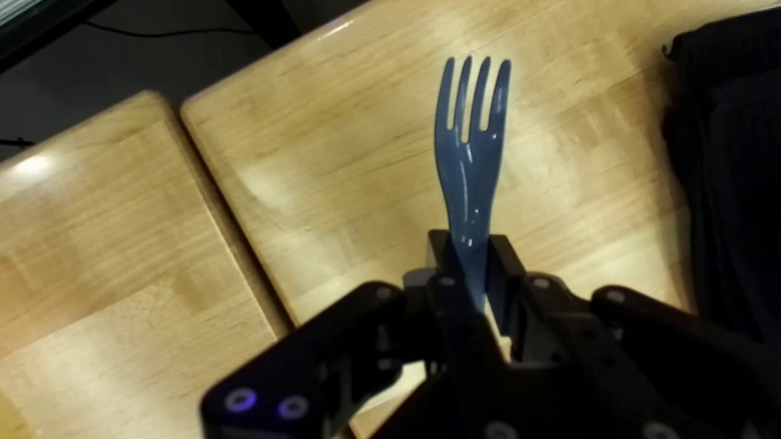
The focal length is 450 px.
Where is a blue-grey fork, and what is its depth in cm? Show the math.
Location: (471, 158)
Edge pixels: (439, 179), (496, 184)
Span in pixels = sqrt((496 - 439)^2 + (184 - 179)^2) = 57 px
Real span ≈ 2.1 cm
Distance = focal length * real span / span in pixels = 450 * 2.1 / 57 = 16.6 cm
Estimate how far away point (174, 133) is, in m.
0.248
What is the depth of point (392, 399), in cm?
26.2
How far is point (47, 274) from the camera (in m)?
0.253
